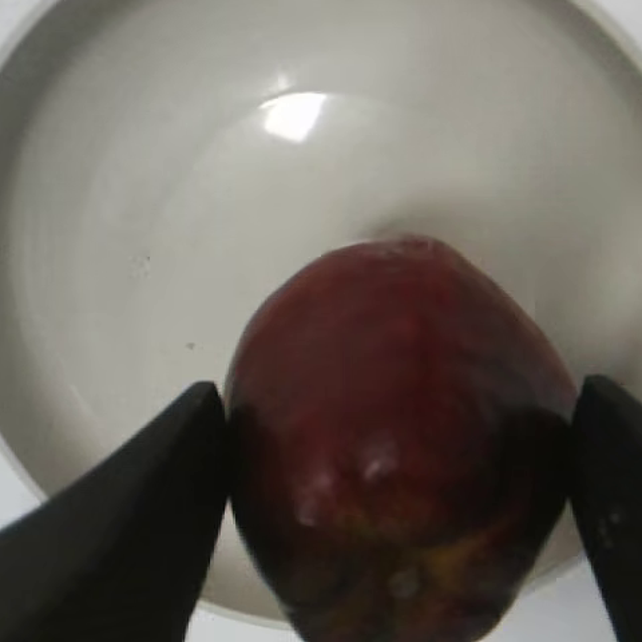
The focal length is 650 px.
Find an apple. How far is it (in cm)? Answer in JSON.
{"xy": [399, 400], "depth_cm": 9.9}
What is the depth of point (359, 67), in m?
0.167
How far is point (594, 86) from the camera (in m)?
0.159
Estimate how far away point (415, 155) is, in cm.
17.1
